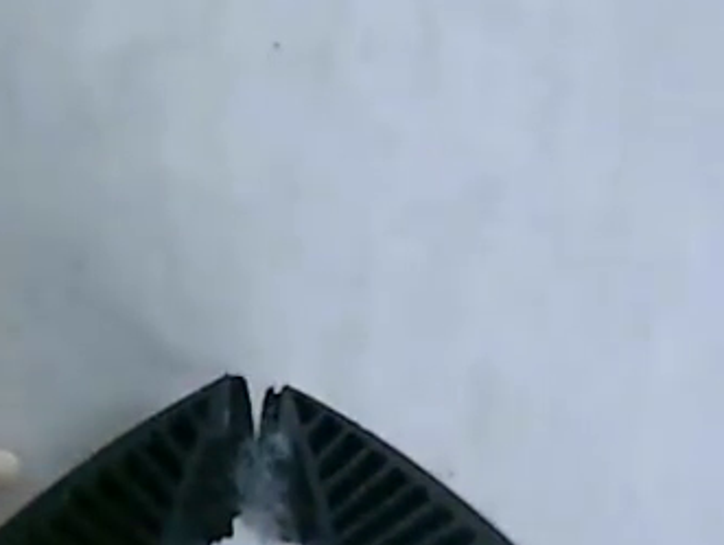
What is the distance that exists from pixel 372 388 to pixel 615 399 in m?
0.044

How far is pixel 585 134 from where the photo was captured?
172 millimetres

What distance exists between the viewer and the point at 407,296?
6.43 inches

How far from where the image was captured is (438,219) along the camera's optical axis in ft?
0.540

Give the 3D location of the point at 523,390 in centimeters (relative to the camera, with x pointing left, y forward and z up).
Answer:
(-2.7, 17.1, -2.0)

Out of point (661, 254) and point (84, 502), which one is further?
point (661, 254)

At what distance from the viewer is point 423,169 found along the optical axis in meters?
0.163

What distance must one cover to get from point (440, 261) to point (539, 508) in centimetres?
4.6

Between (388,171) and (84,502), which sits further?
(388,171)

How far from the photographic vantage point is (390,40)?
0.162 metres

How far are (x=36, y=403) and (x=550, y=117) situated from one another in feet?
0.313

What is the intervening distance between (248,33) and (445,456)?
0.248ft

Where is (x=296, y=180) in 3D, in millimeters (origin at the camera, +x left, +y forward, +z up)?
(10, 157, 15)

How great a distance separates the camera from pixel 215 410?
4.95 inches

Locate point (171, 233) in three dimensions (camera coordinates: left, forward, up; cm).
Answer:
(2.9, 15.1, 0.6)

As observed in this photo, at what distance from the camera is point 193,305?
15.3 cm

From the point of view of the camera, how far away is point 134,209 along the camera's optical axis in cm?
14.9

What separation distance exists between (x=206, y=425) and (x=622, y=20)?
0.101 metres

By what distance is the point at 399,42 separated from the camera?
162mm

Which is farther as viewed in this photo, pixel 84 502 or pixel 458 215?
pixel 458 215

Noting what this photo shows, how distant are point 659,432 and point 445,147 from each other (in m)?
0.064
